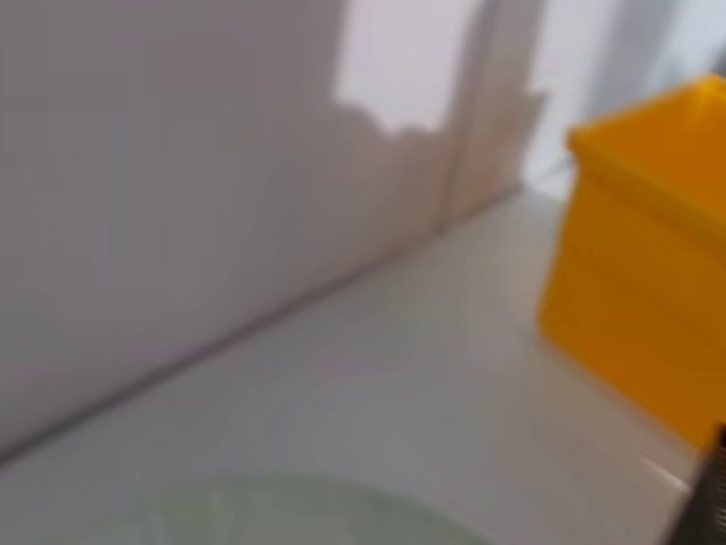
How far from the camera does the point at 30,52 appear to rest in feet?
1.005

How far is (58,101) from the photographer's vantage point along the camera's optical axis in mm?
324

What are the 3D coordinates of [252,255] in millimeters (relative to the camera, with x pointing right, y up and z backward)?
(-49, 7, -452)

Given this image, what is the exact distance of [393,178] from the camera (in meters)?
0.507

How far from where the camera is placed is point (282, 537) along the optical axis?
0.383m

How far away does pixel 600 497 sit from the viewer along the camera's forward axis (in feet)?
1.465

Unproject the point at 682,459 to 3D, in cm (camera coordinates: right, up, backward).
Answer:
(15.0, -8.8, -47.4)

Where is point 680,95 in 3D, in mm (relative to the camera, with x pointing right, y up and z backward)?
(162, 90, -505)

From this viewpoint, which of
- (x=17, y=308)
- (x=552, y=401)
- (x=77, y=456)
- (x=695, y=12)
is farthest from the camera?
(x=695, y=12)

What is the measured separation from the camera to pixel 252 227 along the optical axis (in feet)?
1.445

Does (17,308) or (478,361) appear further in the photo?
(478,361)

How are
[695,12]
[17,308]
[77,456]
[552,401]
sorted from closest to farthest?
[17,308] < [77,456] < [552,401] < [695,12]

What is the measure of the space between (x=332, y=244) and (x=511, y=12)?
0.491 ft

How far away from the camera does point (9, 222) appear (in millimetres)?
338

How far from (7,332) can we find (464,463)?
7.84 inches

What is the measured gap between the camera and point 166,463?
0.418 meters

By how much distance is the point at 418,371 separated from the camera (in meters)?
0.488

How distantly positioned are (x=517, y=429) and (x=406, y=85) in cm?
16.9

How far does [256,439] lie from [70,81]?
179mm

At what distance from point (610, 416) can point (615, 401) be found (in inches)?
0.48

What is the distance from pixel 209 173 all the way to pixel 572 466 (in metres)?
0.209

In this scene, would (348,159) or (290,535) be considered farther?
(348,159)

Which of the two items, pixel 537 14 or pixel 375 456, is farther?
pixel 537 14
